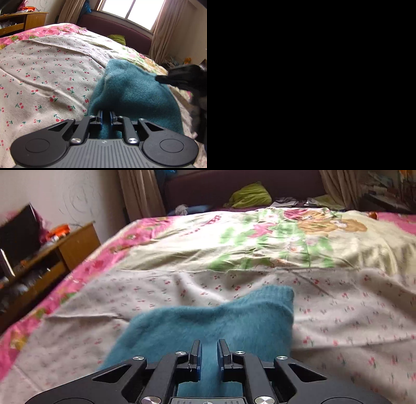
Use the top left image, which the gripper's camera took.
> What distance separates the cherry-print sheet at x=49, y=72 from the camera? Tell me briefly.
Depth: 20.4 centimeters.
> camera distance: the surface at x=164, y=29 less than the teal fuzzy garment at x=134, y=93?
no
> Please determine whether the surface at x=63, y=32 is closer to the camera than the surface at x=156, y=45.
yes
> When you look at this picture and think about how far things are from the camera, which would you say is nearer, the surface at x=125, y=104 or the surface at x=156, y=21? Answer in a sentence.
The surface at x=125, y=104 is closer.
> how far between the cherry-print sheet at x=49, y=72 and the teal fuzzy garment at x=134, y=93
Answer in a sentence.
I'd say 19.7 centimeters.
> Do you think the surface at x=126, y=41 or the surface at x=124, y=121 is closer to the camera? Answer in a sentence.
The surface at x=124, y=121 is nearer the lens.
